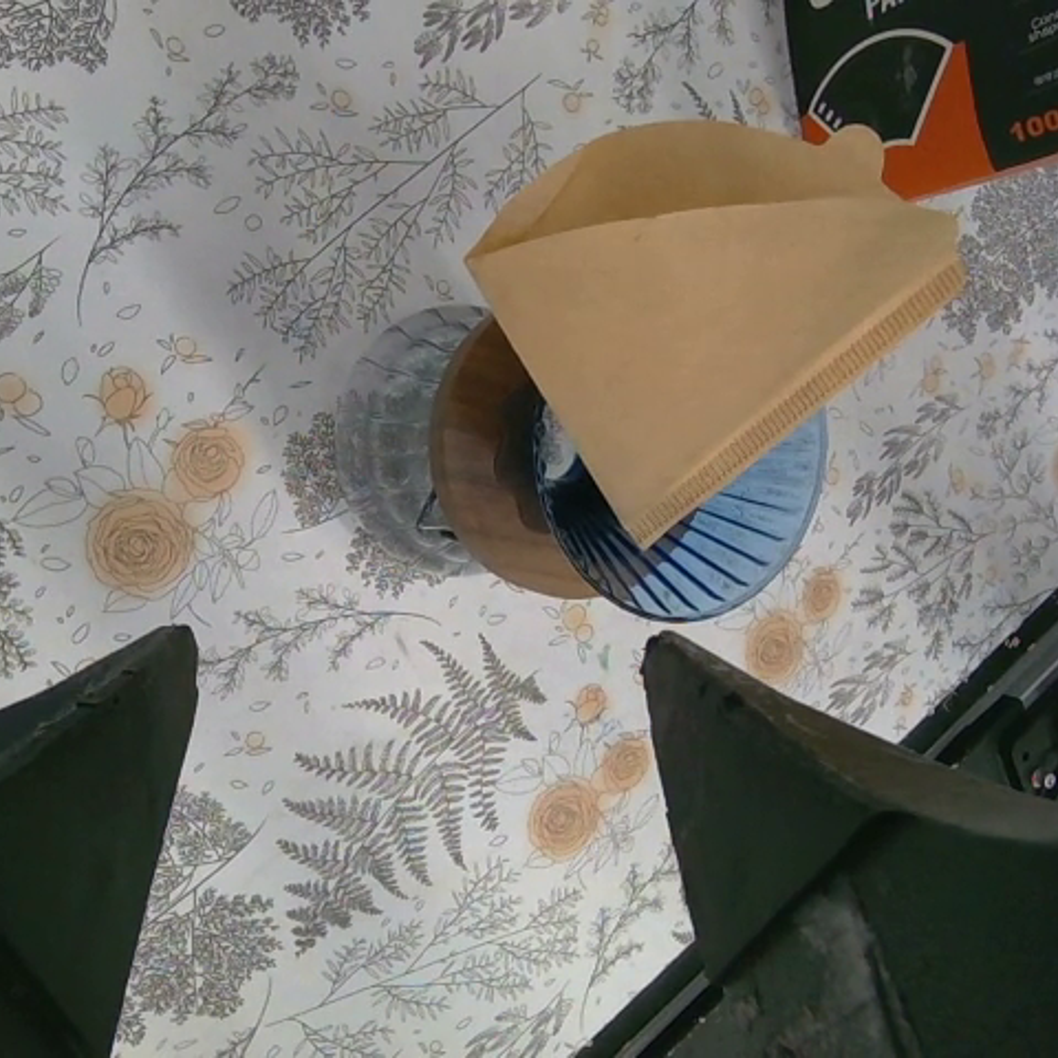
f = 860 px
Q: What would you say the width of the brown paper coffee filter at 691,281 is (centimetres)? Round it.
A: About 10 cm.
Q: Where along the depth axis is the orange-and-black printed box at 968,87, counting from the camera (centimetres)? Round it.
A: About 35 cm.
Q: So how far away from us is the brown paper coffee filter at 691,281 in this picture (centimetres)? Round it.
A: About 17 cm.
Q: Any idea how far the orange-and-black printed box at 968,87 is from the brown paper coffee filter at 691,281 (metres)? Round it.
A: About 0.29 m.
